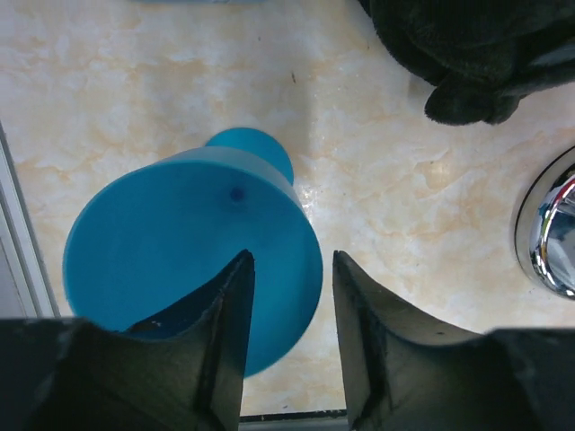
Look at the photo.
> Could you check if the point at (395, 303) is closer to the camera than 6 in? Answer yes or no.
Yes
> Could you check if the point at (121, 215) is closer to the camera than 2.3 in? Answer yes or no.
No
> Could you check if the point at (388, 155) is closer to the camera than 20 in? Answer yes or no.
Yes
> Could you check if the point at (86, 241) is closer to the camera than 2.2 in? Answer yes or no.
No
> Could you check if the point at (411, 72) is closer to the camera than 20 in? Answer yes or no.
Yes
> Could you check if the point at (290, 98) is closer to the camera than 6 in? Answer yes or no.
No
